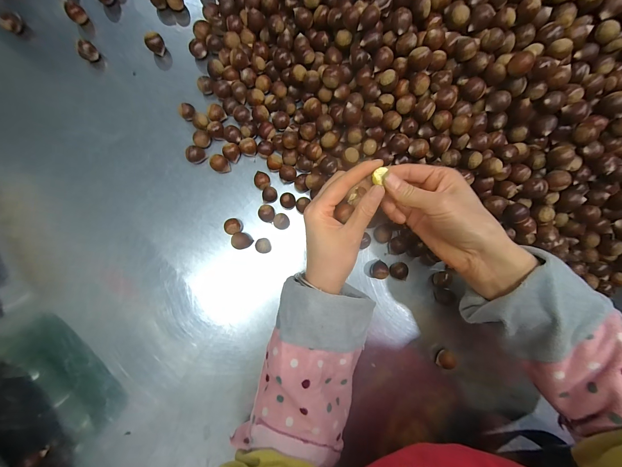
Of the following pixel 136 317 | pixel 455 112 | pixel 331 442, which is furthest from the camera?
pixel 136 317

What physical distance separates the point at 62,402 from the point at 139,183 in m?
0.295

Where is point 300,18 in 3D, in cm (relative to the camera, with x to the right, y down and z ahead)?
(-1.3, -26.4, 32.4)

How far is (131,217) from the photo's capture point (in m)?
0.354

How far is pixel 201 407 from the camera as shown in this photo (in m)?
0.343

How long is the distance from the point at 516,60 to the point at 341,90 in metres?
0.185

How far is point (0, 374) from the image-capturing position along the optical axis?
0.334 meters

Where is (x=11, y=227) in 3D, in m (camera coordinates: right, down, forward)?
(-0.431, -0.008, 0.379)

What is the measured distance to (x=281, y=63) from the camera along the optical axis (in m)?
0.341

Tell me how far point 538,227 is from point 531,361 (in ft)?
0.526

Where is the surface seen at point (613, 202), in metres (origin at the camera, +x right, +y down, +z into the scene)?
(0.367, -0.038, 0.319)

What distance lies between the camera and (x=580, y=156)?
298mm

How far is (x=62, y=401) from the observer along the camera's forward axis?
335 millimetres

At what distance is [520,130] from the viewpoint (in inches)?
11.98

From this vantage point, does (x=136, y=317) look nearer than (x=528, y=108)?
No

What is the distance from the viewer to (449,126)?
0.304m

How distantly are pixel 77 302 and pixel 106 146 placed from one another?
0.211 m

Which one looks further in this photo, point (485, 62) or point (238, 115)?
point (238, 115)

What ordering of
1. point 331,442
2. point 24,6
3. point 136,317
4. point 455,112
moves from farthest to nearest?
point 24,6, point 136,317, point 455,112, point 331,442

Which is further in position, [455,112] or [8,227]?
[8,227]

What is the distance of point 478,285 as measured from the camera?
26.1 cm

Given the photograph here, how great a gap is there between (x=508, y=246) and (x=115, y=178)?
1.526 ft

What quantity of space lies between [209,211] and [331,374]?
0.833ft
